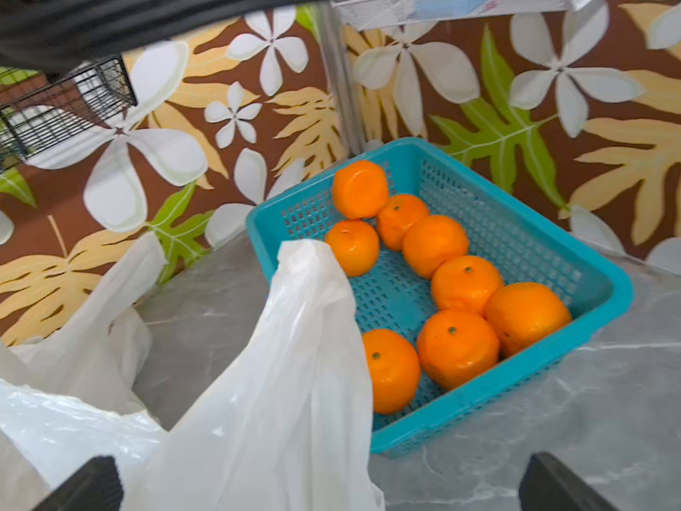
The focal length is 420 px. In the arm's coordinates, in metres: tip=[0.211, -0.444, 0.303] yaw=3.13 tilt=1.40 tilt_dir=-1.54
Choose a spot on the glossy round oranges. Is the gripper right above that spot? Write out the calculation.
Glossy round oranges: at (457, 290)
Where the gripper would land: below the picture
Gap right in the picture ≈ 0.097 m
Gap up in the picture ≈ 0.272 m
Picture right, in the arm's axes = (cos(yaw), sin(yaw)) = (cos(3.13), sin(3.13)) = (-1.000, 0.012)
Picture up, in the arm's axes = (-sin(yaw), cos(yaw)) = (-0.012, -1.000)
Move = gap right × picture right + gap up × picture up = 0.097 × (-1.000, 0.012) + 0.272 × (-0.012, -1.000) = (-0.100, -0.271) m
New position = tip + move = (0.211, -0.444) + (-0.100, -0.271) = (0.111, -0.715) m
Distance to move = √((-0.100)² + (-0.271)²) = 0.289 m
Lined up (within 0.02 m)? 0.289 ≥ 0.02, so no
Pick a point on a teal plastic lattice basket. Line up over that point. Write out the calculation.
Teal plastic lattice basket: at (617, 290)
Where the gripper would land: below the picture
Gap right in the picture ≈ 0.199 m
Gap up in the picture ≈ 0.191 m
Picture right, in the arm's axes = (cos(yaw), sin(yaw)) = (cos(3.13), sin(3.13)) = (-1.000, 0.012)
Picture up, in the arm's axes = (-sin(yaw), cos(yaw)) = (-0.012, -1.000)
Move = gap right × picture right + gap up × picture up = 0.199 × (-1.000, 0.012) + 0.191 × (-0.012, -1.000) = (-0.201, -0.189) m
New position = tip + move = (0.211, -0.444) + (-0.201, -0.189) = (0.010, -0.633) m
Distance to move = √((-0.201)² + (-0.189)²) = 0.276 m
Lined up already (within 0.02 m)? 0.276 ≥ 0.02, so no
